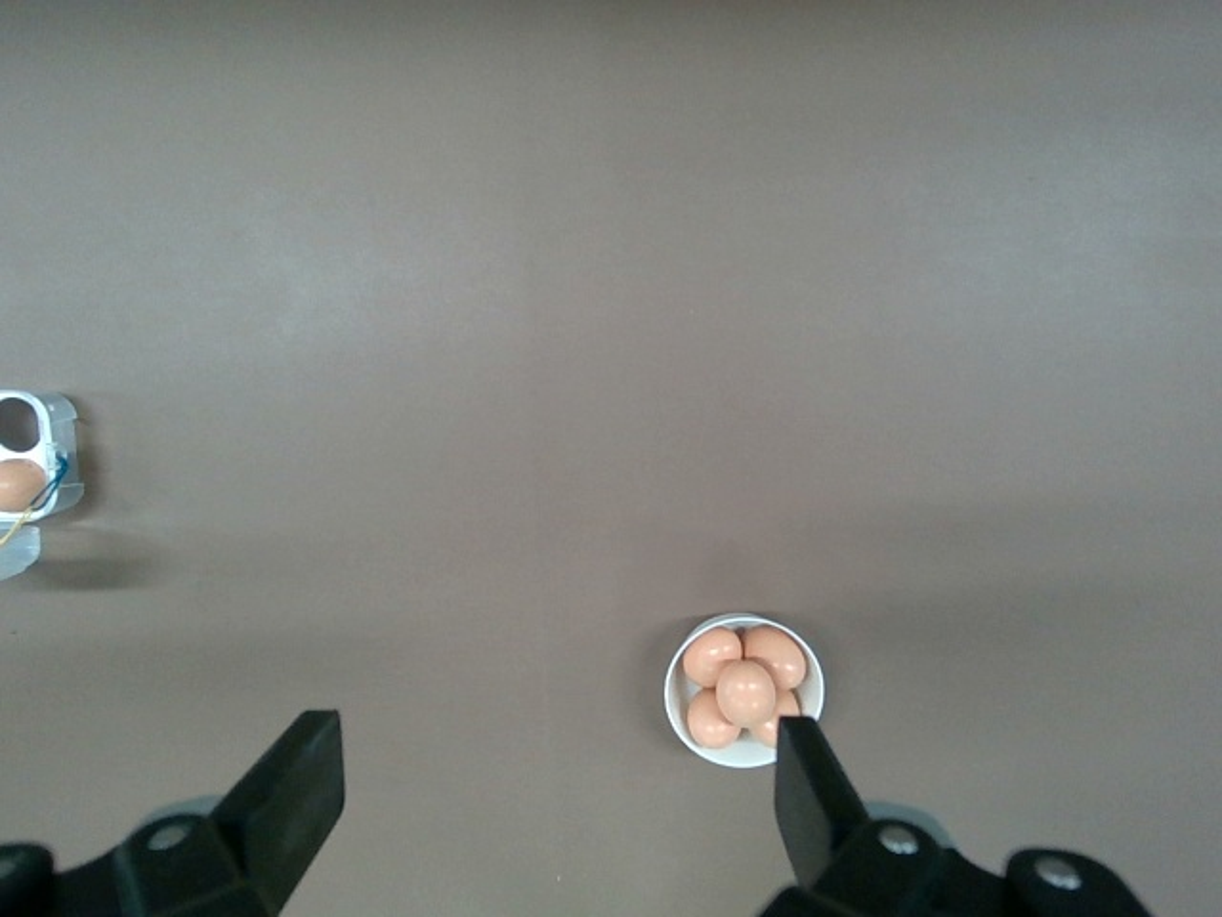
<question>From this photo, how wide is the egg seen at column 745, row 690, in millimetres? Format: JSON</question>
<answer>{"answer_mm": 41}</answer>
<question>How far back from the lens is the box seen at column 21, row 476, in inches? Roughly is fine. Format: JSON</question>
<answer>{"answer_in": 21}</answer>
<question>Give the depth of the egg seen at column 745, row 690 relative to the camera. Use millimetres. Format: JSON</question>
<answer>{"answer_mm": 515}</answer>
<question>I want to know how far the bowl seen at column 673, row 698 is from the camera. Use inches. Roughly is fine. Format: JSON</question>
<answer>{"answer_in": 22}</answer>
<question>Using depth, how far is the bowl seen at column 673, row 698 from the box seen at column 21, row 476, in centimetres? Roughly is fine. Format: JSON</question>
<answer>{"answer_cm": 51}</answer>
